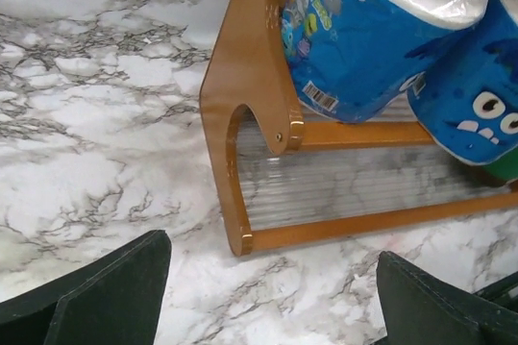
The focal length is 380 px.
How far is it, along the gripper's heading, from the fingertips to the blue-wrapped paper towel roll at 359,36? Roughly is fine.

0.13 m

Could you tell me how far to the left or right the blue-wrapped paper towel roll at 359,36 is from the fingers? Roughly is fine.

0.05 m right

